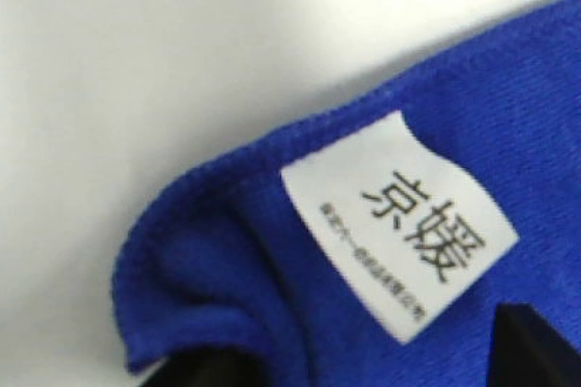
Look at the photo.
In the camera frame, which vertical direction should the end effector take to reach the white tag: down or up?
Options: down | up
up
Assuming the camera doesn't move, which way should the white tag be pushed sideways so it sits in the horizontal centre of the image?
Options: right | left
left
